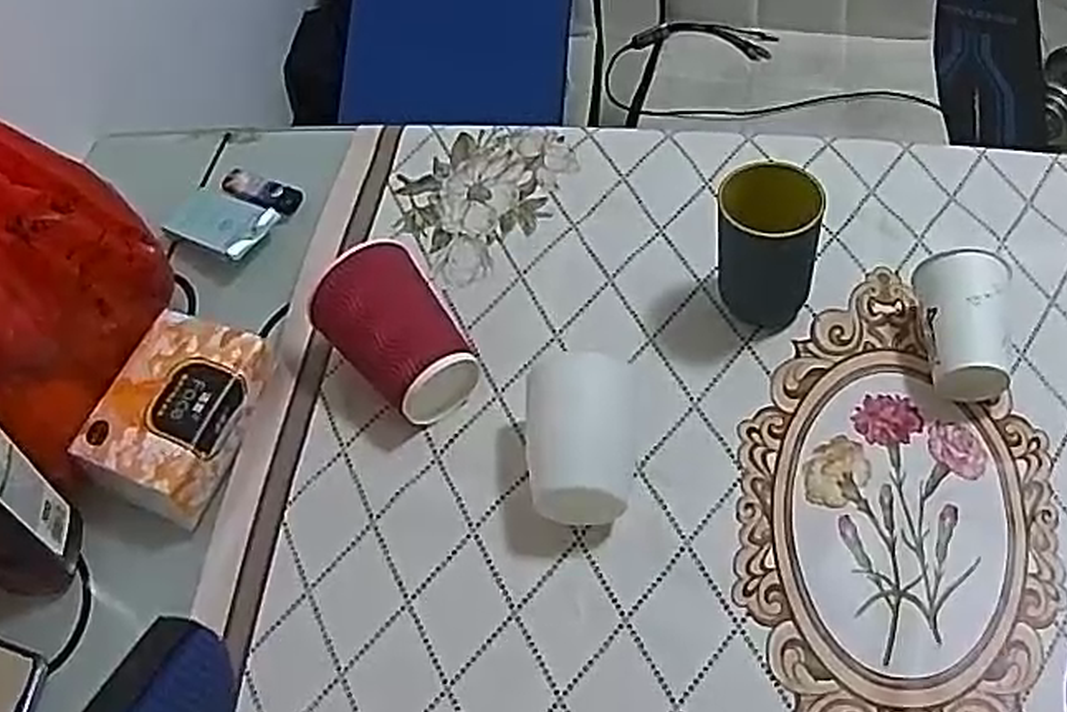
In terms of the image's left and right, which way does the dark cup at (771, 204) go to reach the white cup at (578, 389)?
=> left
Which direction, right or left, would a robot push the white cup at (578, 389) to get it to the red ribbed paper cup at (386, 315)?
=> left
Does the red ribbed paper cup at (386, 315) span more than 43 mm in width? Yes or no?
=> yes
Does the white cup at (578, 389) come in wider than 100 mm? Yes or no?
=> no
To put the red ribbed paper cup at (386, 315) at the dark cup at (771, 204), which way in the frame must it move? Answer with up or down.
=> up
Image-space vertical direction of the dark cup at (771, 204) relative to the white cup at (578, 389): up or down?
=> up
